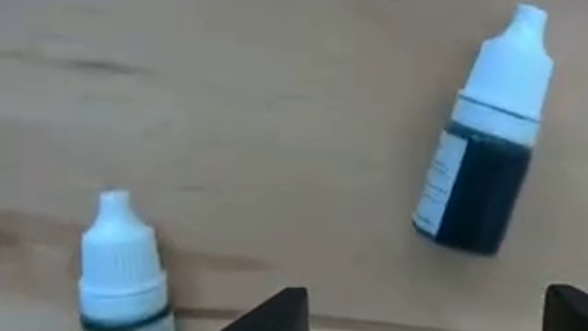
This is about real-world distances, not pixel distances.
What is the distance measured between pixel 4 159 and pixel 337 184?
2.89 inches

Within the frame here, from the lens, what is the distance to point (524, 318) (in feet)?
0.441

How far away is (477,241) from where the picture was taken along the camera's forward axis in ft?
0.384

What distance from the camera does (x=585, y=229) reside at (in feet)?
0.423

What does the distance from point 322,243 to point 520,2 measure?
6.6 centimetres

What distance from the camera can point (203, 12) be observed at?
133 millimetres

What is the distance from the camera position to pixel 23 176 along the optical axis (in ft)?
0.478

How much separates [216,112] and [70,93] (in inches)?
1.24

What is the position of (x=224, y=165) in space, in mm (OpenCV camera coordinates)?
(-15, 0, 139)

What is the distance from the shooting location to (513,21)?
0.392 ft

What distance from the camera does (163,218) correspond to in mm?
143

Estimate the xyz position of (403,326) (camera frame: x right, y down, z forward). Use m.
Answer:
(0.026, 0.037, 0.139)

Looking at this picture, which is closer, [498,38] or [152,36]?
[498,38]

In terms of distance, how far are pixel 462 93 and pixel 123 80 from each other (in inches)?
2.80

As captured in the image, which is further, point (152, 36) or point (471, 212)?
point (152, 36)

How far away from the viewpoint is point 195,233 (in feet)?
0.467

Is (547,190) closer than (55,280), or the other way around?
(547,190)

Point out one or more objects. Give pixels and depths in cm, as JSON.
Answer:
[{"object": "white cap", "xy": [505, 78], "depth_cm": 11.3}]
